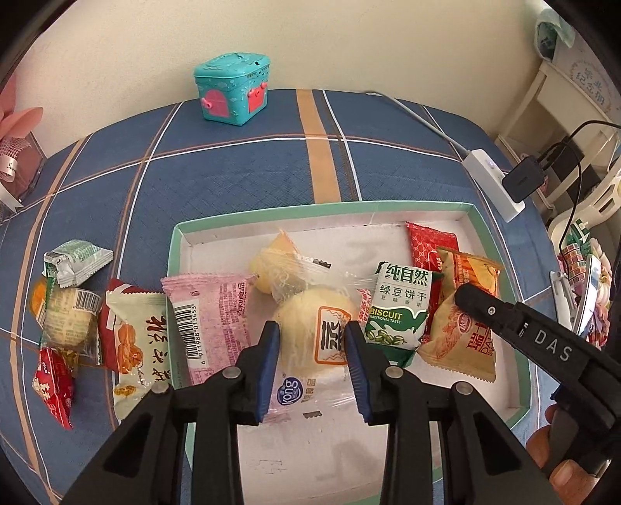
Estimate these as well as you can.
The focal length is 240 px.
- depth difference (the red pack located at <427, 245> farther than the cream-and-red pack located at <132, 342>): 8.9 centimetres
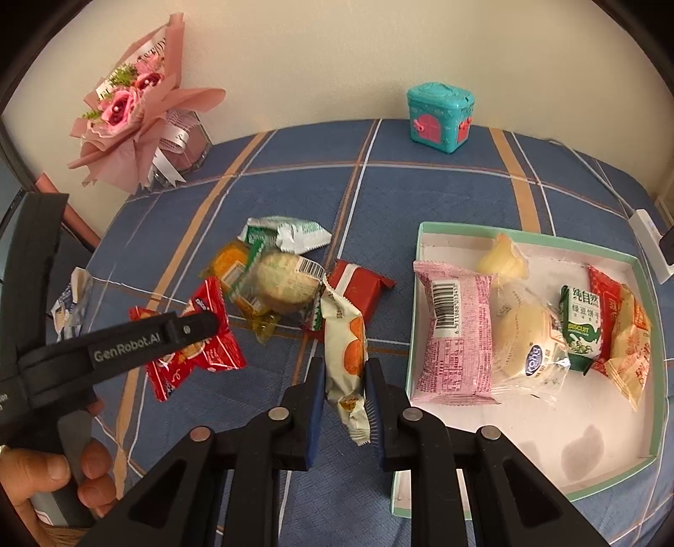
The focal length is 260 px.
- depth difference (point <357, 122> farther than the blue plaid tablecloth located at <421, 193>): 11.0 centimetres
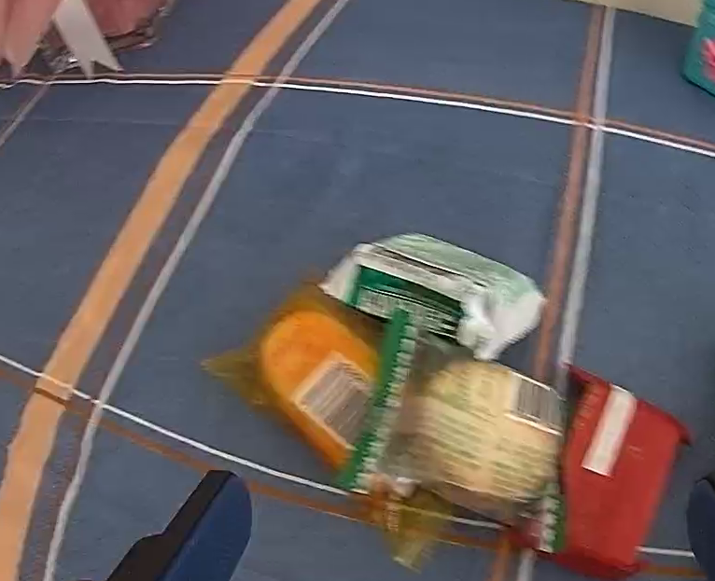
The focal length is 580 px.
- depth difference (the orange packet located at <309, 370> farther than the round pale pastry located at <486, 435>): 3.1 centimetres
